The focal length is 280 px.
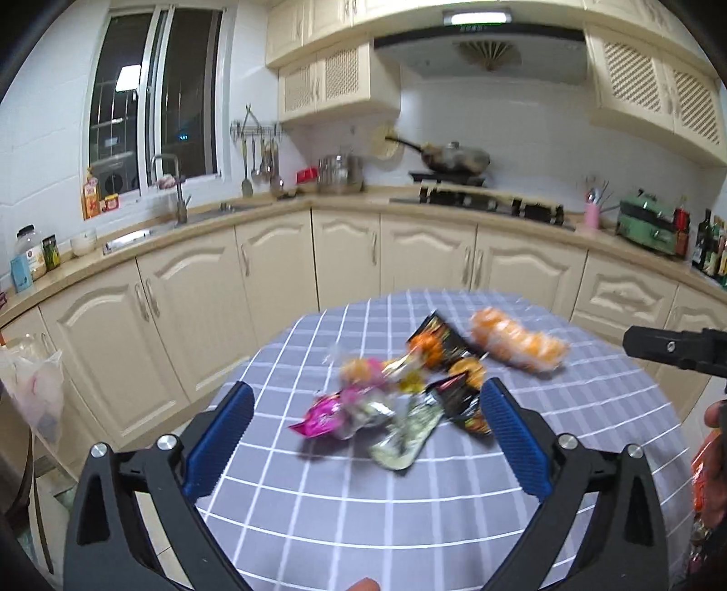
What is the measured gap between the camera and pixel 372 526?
15.1 centimetres

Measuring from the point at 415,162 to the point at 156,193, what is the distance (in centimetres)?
148.5

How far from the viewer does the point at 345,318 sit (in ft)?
1.383

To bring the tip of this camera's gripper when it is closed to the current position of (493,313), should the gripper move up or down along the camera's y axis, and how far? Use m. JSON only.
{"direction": "up", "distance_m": 0.024}

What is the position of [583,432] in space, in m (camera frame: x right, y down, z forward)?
(0.218, 0.129, 0.194)

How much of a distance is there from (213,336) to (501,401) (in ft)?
3.884

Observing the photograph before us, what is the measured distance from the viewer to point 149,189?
3.586 feet

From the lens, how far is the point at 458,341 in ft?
1.039

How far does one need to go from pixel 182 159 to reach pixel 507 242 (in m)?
1.733

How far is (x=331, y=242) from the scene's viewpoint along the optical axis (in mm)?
1320

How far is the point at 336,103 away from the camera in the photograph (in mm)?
1270

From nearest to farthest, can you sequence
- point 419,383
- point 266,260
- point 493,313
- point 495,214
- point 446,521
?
1. point 446,521
2. point 419,383
3. point 493,313
4. point 495,214
5. point 266,260

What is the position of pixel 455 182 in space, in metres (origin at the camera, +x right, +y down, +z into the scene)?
(0.367, -0.495, 1.024)

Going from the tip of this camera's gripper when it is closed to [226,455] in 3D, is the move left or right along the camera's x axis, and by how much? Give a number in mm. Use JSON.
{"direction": "left", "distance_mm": 47}

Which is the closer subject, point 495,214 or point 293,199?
point 495,214

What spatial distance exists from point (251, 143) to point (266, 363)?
1713mm

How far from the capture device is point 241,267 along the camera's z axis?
1090mm

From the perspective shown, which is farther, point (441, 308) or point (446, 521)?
point (441, 308)

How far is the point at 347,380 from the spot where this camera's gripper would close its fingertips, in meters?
0.129

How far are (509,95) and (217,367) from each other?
1.947 metres

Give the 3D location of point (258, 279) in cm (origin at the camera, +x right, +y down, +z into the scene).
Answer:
(-47.5, -11.0, 118.0)

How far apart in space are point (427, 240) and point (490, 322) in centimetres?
77.8

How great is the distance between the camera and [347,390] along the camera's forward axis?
0.784ft

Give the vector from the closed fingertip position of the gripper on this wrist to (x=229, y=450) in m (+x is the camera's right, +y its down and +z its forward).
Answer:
(-0.047, 0.016, -0.051)

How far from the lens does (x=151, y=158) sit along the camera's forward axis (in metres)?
1.053

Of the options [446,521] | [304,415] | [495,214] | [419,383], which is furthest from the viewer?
[495,214]

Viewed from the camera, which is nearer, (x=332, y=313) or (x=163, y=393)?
(x=332, y=313)
